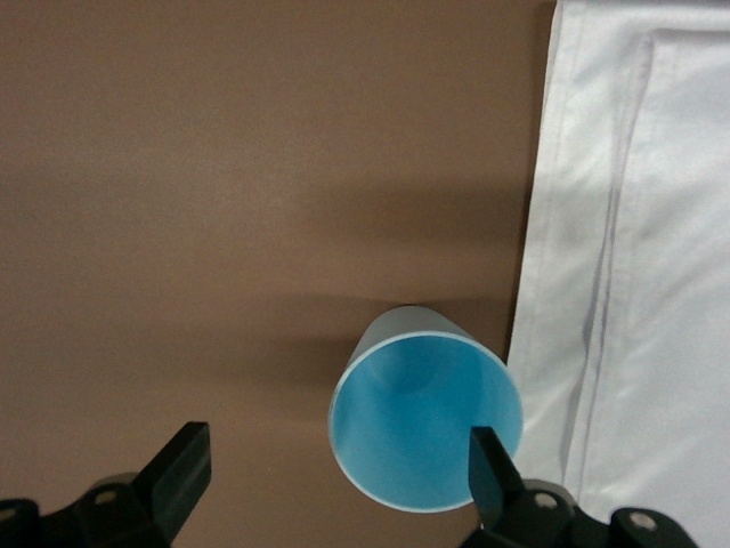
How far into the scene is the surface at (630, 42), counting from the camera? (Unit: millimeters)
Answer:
220
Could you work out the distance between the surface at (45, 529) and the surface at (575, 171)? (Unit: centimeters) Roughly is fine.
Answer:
25
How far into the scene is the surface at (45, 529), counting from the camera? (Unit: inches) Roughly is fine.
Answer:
4
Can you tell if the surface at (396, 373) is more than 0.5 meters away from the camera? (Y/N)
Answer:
N
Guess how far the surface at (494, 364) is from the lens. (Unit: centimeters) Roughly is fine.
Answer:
18
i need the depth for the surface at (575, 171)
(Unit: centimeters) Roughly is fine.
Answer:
23
